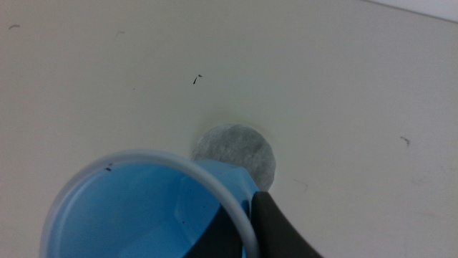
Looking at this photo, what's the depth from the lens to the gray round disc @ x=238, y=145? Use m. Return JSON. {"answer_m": 0.329}
